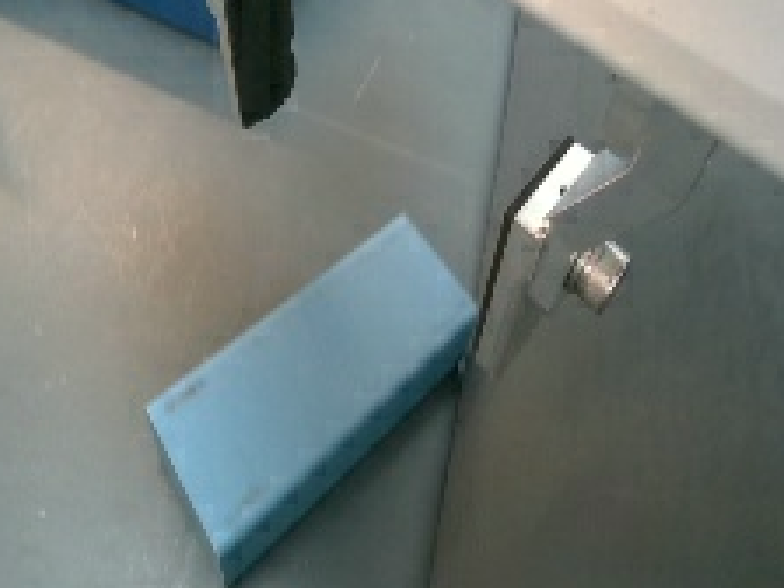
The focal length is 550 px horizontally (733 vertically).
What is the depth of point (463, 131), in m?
0.258
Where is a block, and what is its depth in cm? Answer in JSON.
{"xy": [264, 428], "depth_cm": 15.4}
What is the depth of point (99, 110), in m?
0.238
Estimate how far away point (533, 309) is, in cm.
12.4
